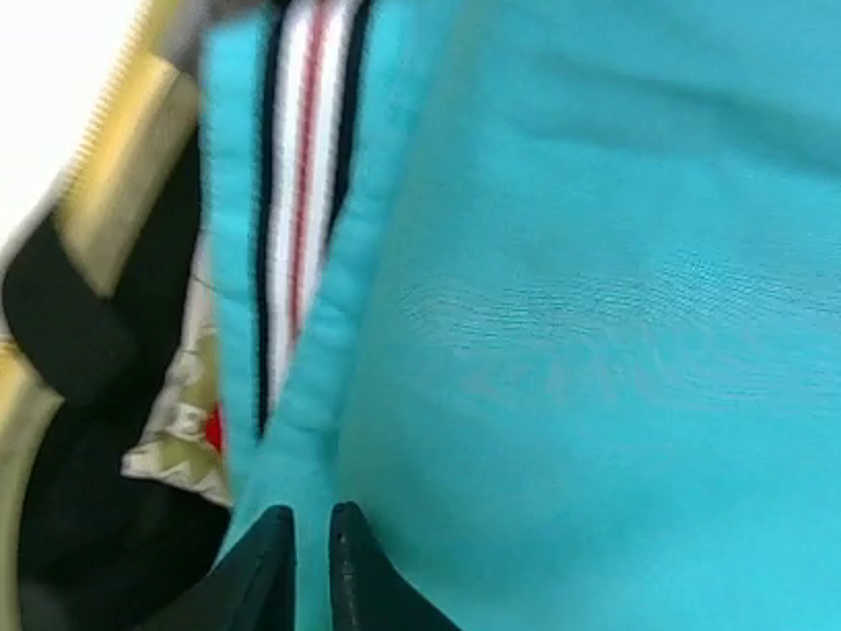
To turn away from the teal cloth @ (642, 378), should the wrist camera pan right or left?

left

Cropping away the half of the image with the part of the teal cloth @ (642, 378), which half would be kept, left or right?

left

